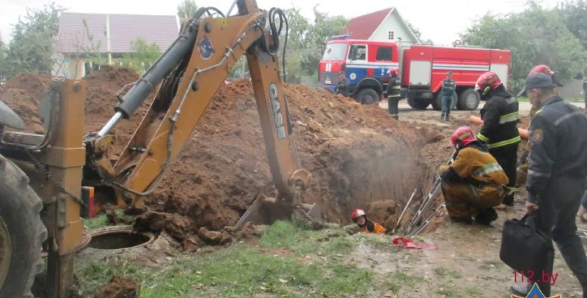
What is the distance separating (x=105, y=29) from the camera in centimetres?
3512

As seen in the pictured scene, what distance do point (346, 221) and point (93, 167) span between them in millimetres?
6261

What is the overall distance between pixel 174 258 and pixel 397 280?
84.9 inches

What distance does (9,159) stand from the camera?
3914mm

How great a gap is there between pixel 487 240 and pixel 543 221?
205 cm

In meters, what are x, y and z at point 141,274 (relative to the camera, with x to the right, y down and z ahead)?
(-1.34, 1.10, 4.73)

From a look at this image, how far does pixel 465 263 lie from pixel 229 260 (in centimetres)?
247

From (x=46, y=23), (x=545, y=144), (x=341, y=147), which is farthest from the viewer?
(x=46, y=23)

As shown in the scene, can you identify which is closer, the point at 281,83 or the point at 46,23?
the point at 281,83

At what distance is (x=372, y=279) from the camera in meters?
4.92

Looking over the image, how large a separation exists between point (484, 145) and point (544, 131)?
2604mm

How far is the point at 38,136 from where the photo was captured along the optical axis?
3875 millimetres

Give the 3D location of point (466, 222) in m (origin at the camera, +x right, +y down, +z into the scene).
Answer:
(2.30, 0.98, 7.17)

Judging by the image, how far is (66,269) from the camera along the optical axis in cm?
394

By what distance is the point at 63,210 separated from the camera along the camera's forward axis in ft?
12.5

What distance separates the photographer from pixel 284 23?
586 cm

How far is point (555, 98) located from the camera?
15.0 ft

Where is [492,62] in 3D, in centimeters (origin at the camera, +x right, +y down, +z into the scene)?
(835, -362, 2252)

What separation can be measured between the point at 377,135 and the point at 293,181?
5438 millimetres

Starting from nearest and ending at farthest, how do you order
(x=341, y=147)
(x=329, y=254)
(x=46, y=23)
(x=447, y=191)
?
(x=329, y=254)
(x=447, y=191)
(x=341, y=147)
(x=46, y=23)

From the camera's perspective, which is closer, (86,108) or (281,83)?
(281,83)

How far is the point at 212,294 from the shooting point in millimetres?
4441

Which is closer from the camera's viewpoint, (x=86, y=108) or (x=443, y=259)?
(x=443, y=259)
